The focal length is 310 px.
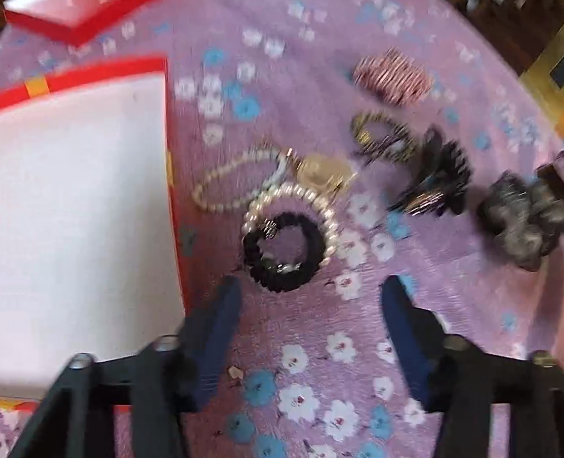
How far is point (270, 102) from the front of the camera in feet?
0.868

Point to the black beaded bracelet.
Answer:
(280, 250)

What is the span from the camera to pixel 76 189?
0.637 feet

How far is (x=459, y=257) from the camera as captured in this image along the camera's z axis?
229 millimetres

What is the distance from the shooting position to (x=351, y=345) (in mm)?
188

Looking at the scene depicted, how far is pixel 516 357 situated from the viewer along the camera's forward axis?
0.641 ft

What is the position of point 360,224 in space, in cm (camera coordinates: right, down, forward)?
(5.8, -0.3, 22.7)

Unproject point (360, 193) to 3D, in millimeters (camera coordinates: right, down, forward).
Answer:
(61, -28, 238)

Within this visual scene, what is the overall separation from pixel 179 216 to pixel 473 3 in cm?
328.3

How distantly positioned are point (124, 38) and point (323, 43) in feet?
0.790

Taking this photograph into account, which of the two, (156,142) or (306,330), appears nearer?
(306,330)

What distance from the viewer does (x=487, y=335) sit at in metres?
0.202

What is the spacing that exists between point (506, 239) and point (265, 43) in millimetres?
314

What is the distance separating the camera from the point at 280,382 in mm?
173

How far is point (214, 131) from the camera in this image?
241 millimetres

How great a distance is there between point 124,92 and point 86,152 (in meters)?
0.070

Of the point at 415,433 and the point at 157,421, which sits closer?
the point at 157,421

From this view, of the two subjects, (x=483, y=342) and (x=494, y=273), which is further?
(x=494, y=273)
